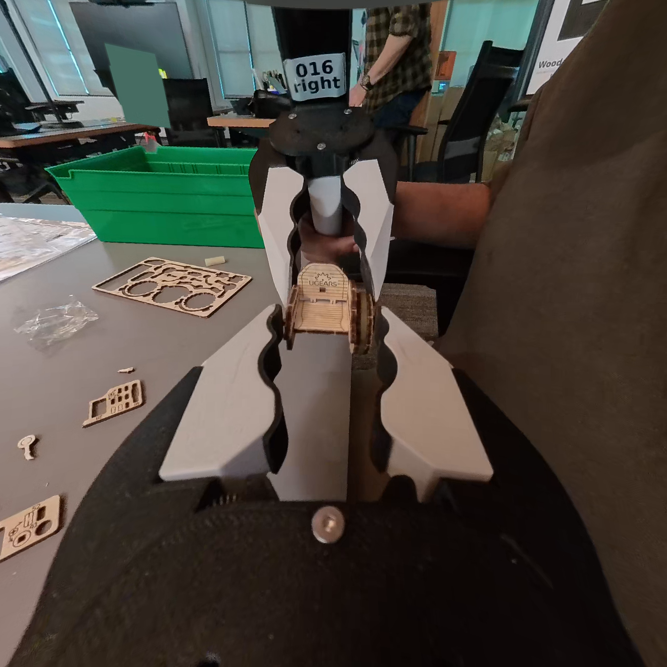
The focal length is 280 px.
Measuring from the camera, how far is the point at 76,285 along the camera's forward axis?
34.1 centimetres

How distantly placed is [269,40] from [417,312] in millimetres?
6145

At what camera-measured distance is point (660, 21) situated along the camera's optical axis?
12.7 cm

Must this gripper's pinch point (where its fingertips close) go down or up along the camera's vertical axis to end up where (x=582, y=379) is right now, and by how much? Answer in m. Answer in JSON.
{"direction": "down", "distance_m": 0.036}

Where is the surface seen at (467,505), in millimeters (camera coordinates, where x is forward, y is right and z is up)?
(57, 27, -35)

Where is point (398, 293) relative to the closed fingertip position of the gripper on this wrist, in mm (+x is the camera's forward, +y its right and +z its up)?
(1548, 398, 227)

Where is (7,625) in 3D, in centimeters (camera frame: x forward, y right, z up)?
(12.5, -14.6, -13.1)

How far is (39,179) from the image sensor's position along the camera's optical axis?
2.658 metres

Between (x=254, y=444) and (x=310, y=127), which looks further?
(x=310, y=127)

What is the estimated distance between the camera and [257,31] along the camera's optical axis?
4.994 meters

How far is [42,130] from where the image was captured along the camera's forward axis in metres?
1.785

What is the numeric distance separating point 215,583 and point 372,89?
2.212 metres

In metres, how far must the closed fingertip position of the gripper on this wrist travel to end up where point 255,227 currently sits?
0.306

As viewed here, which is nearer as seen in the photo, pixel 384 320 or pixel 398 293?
pixel 384 320

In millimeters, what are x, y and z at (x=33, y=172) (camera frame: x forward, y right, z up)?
(2649, -2839, 1521)

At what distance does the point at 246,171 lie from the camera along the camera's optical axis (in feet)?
1.716

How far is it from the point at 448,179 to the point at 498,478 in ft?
6.256

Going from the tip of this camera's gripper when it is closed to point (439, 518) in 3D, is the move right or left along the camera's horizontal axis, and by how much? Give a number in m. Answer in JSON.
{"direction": "right", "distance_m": 0.019}

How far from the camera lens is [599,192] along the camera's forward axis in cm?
14.1

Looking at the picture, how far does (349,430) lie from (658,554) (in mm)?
146

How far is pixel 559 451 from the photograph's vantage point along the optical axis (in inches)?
5.01

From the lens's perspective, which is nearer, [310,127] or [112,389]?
[310,127]

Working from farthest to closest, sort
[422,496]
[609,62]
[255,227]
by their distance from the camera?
[255,227] → [609,62] → [422,496]

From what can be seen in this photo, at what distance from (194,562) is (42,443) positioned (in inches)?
9.03

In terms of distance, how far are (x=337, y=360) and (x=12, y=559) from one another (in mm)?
219

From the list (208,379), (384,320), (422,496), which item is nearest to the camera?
(422,496)

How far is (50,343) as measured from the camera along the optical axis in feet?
0.862
